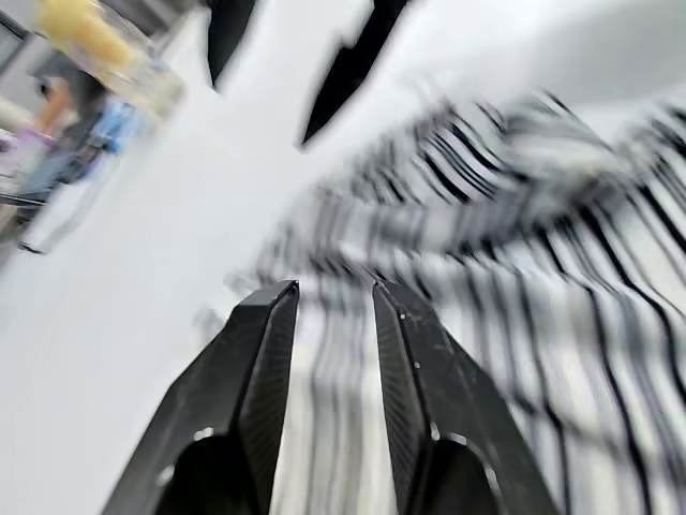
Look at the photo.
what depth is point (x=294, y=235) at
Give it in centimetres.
21.3
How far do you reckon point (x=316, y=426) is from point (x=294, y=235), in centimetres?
11.7
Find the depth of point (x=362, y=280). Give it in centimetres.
17.2
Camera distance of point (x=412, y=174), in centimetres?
18.7
